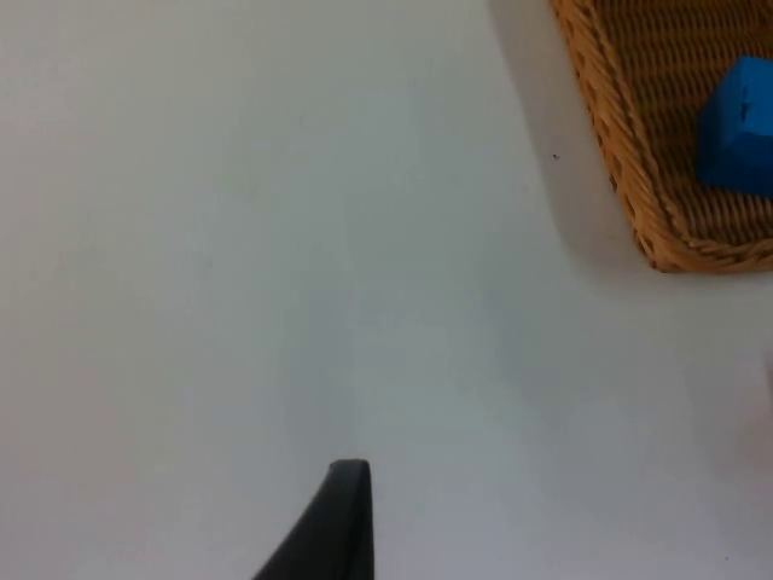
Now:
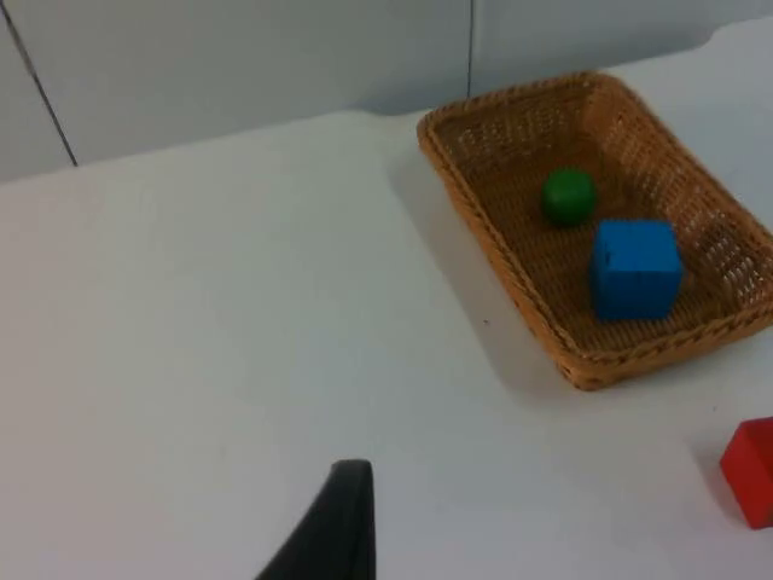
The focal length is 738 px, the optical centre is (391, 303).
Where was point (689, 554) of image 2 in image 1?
[738, 487]
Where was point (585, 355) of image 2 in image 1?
[692, 243]
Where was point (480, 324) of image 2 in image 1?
[548, 158]
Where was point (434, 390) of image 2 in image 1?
[477, 235]
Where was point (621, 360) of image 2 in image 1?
[736, 259]
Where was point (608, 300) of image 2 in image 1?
[723, 164]
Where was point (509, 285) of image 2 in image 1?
[602, 118]
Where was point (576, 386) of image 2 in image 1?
[654, 265]
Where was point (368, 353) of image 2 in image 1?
[404, 170]
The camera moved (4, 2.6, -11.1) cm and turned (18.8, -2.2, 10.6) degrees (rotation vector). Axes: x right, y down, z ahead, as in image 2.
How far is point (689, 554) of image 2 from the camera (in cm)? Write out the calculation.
In image 1: (738, 487)
Lens distortion: small
Without the rotation = (738, 487) rotated by (-18.8, 2.2, -10.6) degrees = (882, 698)
Shift in x = 882 - 689 = 193 px
Pixels from centre = 882 - 391 = 491 px
Depth = (focal length · move right - pixels from centre · move ahead) / shift = (738 · 4 - 491 · (-11.1)) / 193 = (2952 - (-5450.1)) / 193 = 8402.1 / 193 = 43.5 cm
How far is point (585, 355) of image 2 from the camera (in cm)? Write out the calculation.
In image 1: (692, 243)
Lens distortion: small
Without the rotation = (692, 243) rotated by (-18.8, 2.2, -10.6) degrees = (737, 429)
Shift in x = 737 - 585 = 152 px
Pixels from centre = 737 - 391 = 346 px
Depth = (focal length · move right - pixels from centre · move ahead) / shift = (738 · 4 - 346 · (-11.1)) / 152 = (2952 - (-3840.6)) / 152 = 6792.6 / 152 = 44.7 cm
